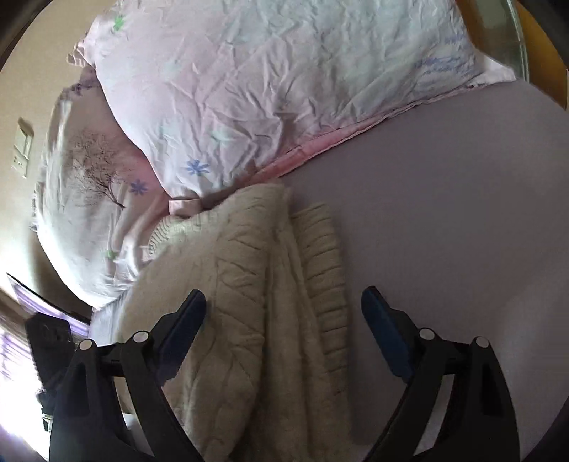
Can you see the sweater? True or false? True.
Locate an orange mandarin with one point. Not in frame.
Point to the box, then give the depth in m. No box visible.
